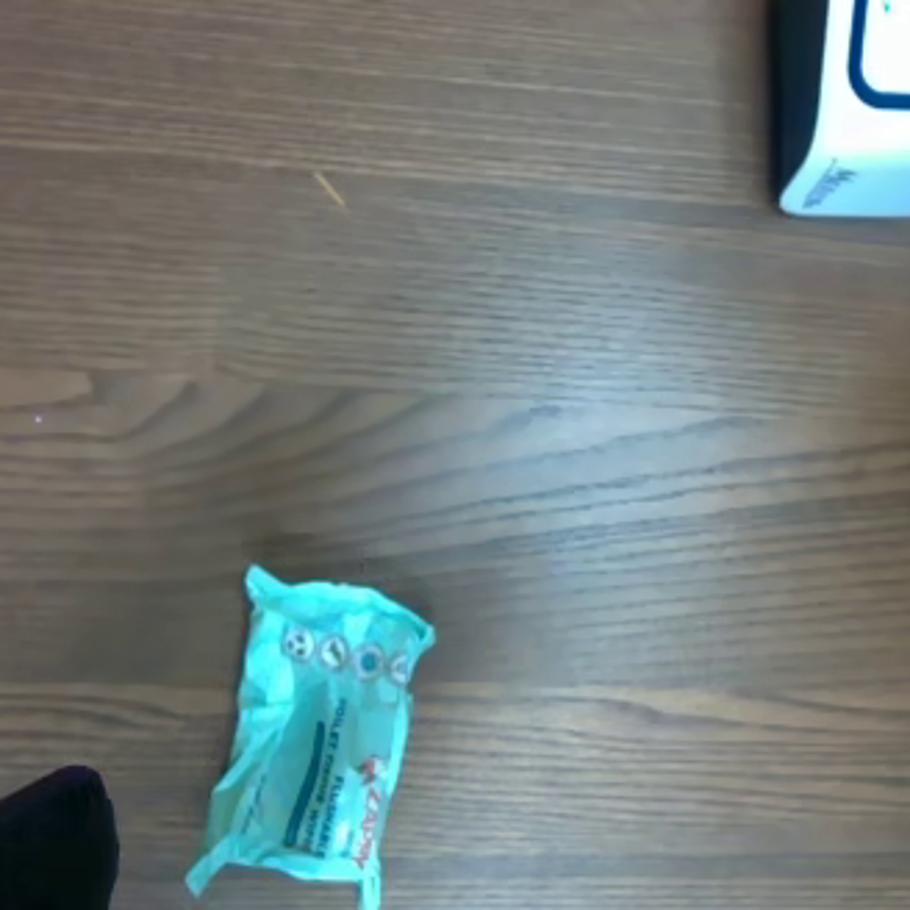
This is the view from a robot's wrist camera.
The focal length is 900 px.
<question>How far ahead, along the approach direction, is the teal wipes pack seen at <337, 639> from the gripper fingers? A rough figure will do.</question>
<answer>roughly 22cm</answer>
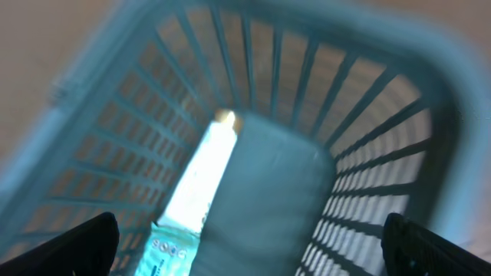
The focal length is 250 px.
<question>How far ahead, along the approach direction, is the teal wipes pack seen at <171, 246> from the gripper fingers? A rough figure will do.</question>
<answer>roughly 21cm</answer>
